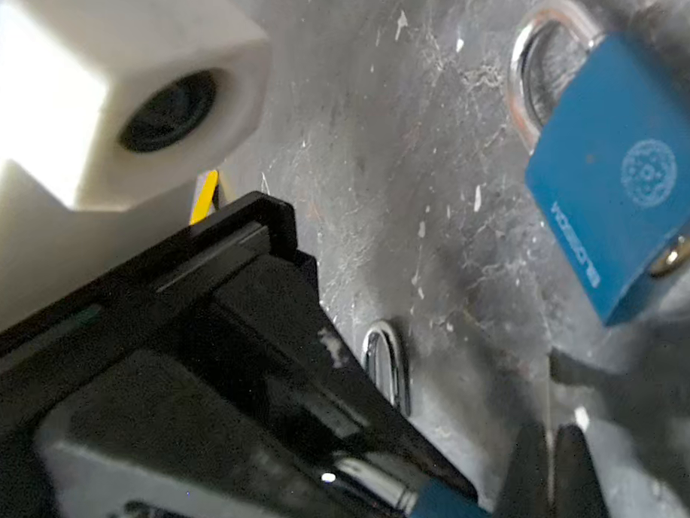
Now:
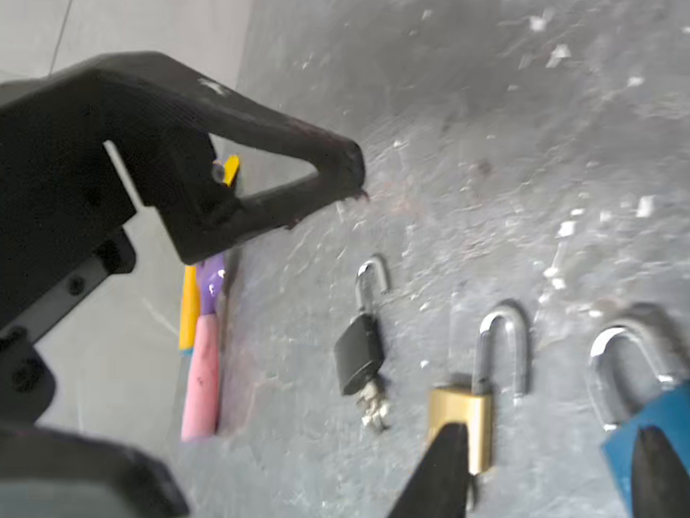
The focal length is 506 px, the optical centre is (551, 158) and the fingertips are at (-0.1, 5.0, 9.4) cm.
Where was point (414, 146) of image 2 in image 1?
[314, 146]
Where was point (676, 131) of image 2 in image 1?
[496, 102]
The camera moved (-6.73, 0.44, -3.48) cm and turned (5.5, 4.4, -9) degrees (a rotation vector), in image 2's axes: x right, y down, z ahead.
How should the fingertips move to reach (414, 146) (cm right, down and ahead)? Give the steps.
Same point in image 1: (314, 146)
Lens distortion: small
Corrected for the turn = (314, 146) rotated by (-5.5, -4.4, 9) degrees = (266, 153)
Parallax in x = 266 - 414 = -148 px
Pixels from centre = 266 - 551 = -285 px
Depth = (focal length * move right - pixels from centre * move ahead) / parallax = (506 * (-6.73) - (-285) * (-3.48)) / (-148) = (-3405.38 - 991.8) / (-148) = -4397.18 / (-148) = 29.7 cm
Right of the camera = (x - centre x) * depth / focal length = (414 - 551) * 29.7 / 506 = -8.0 cm
Down from the camera = (y - centre y) * depth / focal length = (146 - 158) * 29.7 / 506 = -0.7 cm
From the fingertips = (right, down, depth) - fingertips = (-8.0, -0.7, 29.7) - (-0.1, 5.0, 9.4) = (-7.9, -5.7, 20.3) cm
Would closing now pinch that exact spot? no
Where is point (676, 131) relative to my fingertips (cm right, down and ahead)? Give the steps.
Same point in image 1: (496, 102)
Lens distortion: small
Corrected for the turn = (496, 102) rotated by (-5.5, -4.4, 9) degrees = (463, 139)
Parallax in x = 463 - 676 = -213 px
Pixels from centre = 463 - 551 = -88 px
Depth = (focal length * move right - pixels from centre * move ahead) / parallax = (506 * (-6.73) - (-88) * (-3.48)) / (-213) = (-3405.38 - 306.24) / (-213) = -3711.62 / (-213) = 17.4 cm
Right of the camera = (x - centre x) * depth / focal length = (676 - 551) * 17.4 / 506 = 4.3 cm
Down from the camera = (y - centre y) * depth / focal length = (131 - 158) * 17.4 / 506 = -0.9 cm
From the fingertips = (right, down, depth) - fingertips = (4.3, -0.9, 17.4) - (-0.1, 5.0, 9.4) = (4.4, -5.9, 8.0) cm
Would closing now pinch that exact spot? no
